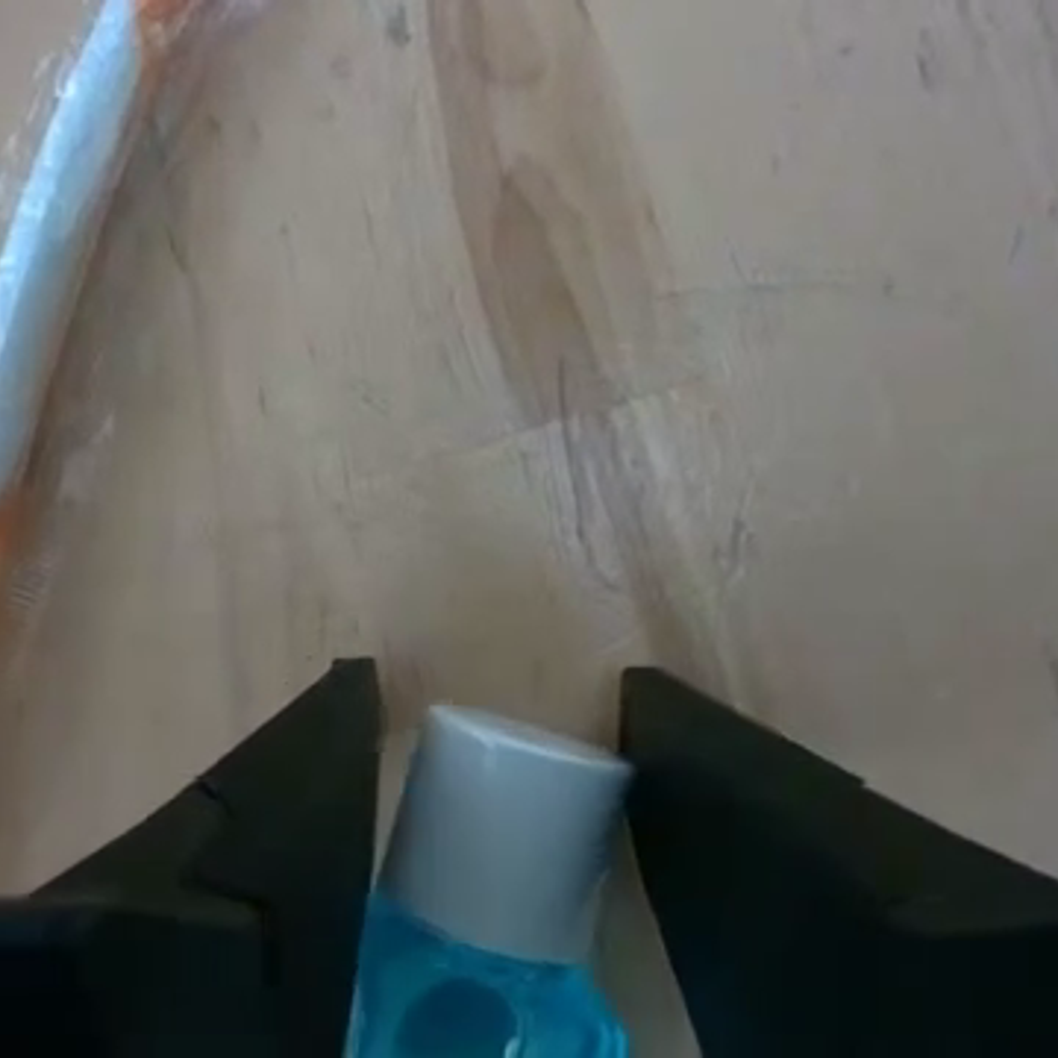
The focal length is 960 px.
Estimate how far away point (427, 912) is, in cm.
9.3
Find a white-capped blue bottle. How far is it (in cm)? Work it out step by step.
Location: (474, 988)
Edge pixels: (381, 881), (601, 885)
Apparent span = sqrt((601 - 381)**2 + (885 - 881)**2) = 220 px
Real span ~ 2.2 cm
Depth = focal length * real span / apparent span = 960 * 2.2 / 220 = 9.6 cm
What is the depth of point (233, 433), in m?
0.113
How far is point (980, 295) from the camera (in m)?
0.112
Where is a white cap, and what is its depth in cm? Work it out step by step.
Location: (495, 868)
Edge pixels: (476, 944), (534, 731)
Apparent span = sqrt((534 - 476)**2 + (944 - 731)**2) = 221 px
Real span ~ 2.1 cm
Depth = focal length * real span / apparent span = 960 * 2.1 / 221 = 9.1 cm
